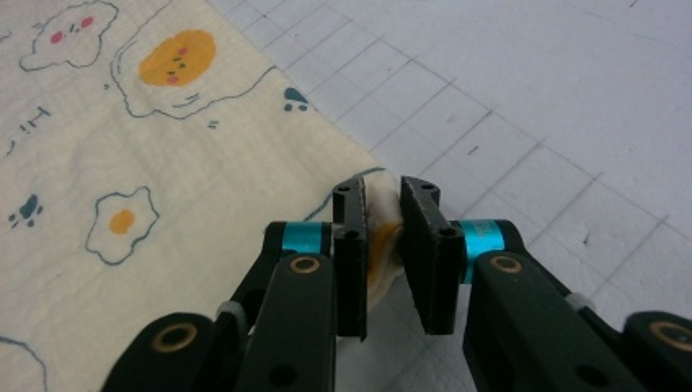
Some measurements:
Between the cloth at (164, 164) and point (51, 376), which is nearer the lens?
Point (51, 376)
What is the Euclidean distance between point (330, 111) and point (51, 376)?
129 mm
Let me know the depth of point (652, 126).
110 mm
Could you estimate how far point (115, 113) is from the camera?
164 mm
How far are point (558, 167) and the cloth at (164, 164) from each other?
144 mm
